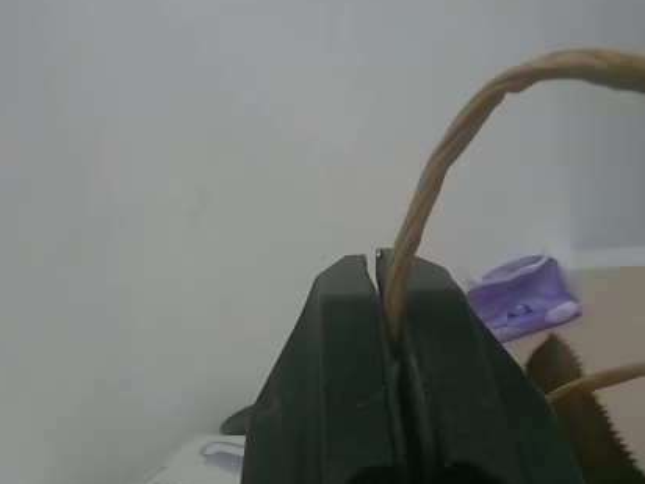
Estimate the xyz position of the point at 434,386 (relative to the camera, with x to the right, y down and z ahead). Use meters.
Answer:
(0.011, 0.015, 0.062)

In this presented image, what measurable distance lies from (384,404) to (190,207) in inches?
25.01

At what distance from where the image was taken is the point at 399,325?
7.0cm

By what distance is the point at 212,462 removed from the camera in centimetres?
52.7

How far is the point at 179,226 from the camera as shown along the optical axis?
0.67m

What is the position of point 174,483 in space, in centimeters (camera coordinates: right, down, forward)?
(-12.4, 20.3, 51.4)

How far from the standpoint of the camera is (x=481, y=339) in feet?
0.22

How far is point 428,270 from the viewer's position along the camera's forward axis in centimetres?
7.9

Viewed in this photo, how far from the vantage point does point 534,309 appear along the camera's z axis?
659mm

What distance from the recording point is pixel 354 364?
6.6cm

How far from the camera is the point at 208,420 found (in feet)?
2.12

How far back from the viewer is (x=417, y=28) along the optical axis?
0.82 metres

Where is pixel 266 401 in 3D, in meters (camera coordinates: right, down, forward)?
(-0.006, 0.017, 0.067)

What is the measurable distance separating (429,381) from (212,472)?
49.4 centimetres
